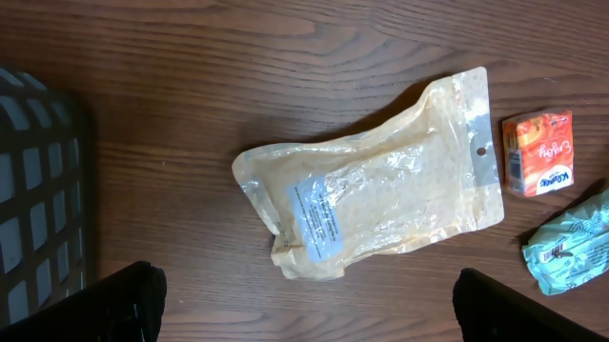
Work out how far the surface at column 522, row 156 is from the camera's viewpoint. Answer in centimeters. Just the number.
28.3
the surface at column 585, row 181 or the surface at column 149, row 85 nearer to camera
surface at column 149, row 85
How far does the surface at column 336, row 322 lie from the point of view of this shot (centimeters)? Just the number.
33.3
depth from camera for the surface at column 492, row 80
Answer in centimeters. Just the number.
29.1
